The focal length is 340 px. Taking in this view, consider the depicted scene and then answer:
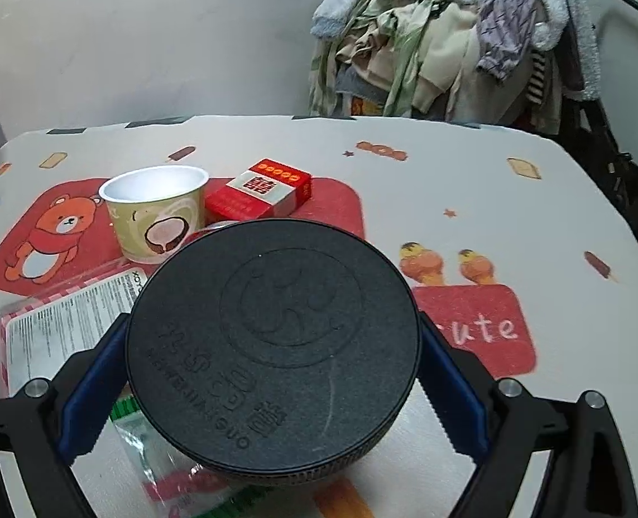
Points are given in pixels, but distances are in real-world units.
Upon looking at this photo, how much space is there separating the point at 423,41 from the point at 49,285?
721mm

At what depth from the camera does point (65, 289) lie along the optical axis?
212mm

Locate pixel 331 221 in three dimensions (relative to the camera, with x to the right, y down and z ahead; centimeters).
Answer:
(1.1, -3.2, 29.4)

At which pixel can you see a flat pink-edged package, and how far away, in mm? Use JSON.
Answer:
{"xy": [62, 324], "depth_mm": 190}

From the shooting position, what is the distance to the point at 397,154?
0.375 meters

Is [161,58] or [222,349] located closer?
[222,349]

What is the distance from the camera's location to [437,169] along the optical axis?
354 mm

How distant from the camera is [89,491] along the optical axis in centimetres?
12.9

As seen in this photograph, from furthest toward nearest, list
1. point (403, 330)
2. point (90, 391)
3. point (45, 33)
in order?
point (45, 33) → point (403, 330) → point (90, 391)

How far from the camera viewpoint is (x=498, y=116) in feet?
2.058

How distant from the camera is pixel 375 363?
0.288 feet

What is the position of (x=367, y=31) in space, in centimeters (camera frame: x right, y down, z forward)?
(12.7, -50.9, 65.3)

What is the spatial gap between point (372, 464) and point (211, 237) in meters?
0.142

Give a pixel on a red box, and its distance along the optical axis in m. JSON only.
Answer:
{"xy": [260, 196], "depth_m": 0.279}

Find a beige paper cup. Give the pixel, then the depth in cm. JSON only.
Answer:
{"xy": [157, 213], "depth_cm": 21.0}

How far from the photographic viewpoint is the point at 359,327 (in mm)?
95

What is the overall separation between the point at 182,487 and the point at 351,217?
0.791ft

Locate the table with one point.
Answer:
(581, 224)

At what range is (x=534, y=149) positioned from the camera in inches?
16.12

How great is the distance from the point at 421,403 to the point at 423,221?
164 millimetres

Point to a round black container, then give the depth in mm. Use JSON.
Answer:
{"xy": [274, 352], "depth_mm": 89}

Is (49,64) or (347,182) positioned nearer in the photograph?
(347,182)
